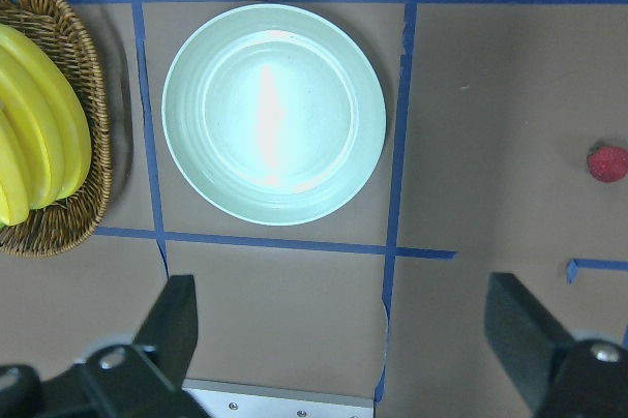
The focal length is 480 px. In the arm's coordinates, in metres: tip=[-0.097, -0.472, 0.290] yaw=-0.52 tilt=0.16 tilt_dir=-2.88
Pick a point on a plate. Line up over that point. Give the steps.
Plate: pixel (274, 115)
Going straight down, the gripper lands at: (361, 112)
Offset right in the image ≈ -0.077 m
Offset up in the image ≈ -0.004 m
Image right, in the arm's axes = (cos(yaw), sin(yaw)) = (cos(-0.52), sin(-0.52)) = (0.868, -0.497)
Image up, in the arm's axes = (-sin(yaw), cos(yaw)) = (0.497, 0.868)
Move = offset right * image right + offset up * image up = -0.077 * (0.868, -0.497) + (-0.004) * (0.497, 0.868) = (-0.069, 0.035) m
Target = tip + move = (-0.097, -0.472) + (-0.069, 0.035) = (-0.166, -0.437) m
Distance to move = sqrt((-0.069)^2 + 0.035^2) = 0.077 m
Already lined up (within 0.02 m)? 0.077 >= 0.02, so no
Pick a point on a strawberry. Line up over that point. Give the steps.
Strawberry: pixel (605, 159)
Going straight down, the gripper lands at: (361, 112)
Offset right in the image ≈ 0.201 m
Offset up in the image ≈ -0.037 m
Image right, in the arm's axes = (cos(yaw), sin(yaw)) = (cos(-0.52), sin(-0.52)) = (0.868, -0.497)
Image up, in the arm's axes = (-sin(yaw), cos(yaw)) = (0.497, 0.868)
Move = offset right * image right + offset up * image up = 0.201 * (0.868, -0.497) + (-0.037) * (0.497, 0.868) = (0.156, -0.132) m
Target = tip + move = (-0.097, -0.472) + (0.156, -0.132) = (0.059, -0.604) m
Distance to move = sqrt(0.156^2 + (-0.132)^2) = 0.204 m
Already lined up (within 0.02 m)? 0.204 >= 0.02, so no
